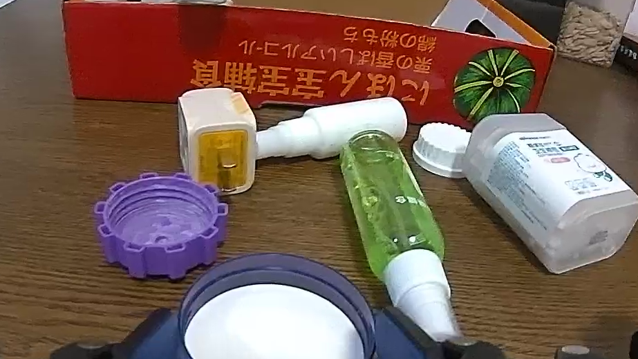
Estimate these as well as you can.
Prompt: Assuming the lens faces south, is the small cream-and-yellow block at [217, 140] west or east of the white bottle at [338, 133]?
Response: east

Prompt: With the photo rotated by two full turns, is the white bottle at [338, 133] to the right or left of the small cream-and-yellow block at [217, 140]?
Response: right

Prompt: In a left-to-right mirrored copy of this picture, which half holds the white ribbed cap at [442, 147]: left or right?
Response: left

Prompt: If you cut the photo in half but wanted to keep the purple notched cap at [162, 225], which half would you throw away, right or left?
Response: right

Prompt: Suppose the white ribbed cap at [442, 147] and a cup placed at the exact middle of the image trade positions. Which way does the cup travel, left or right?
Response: right

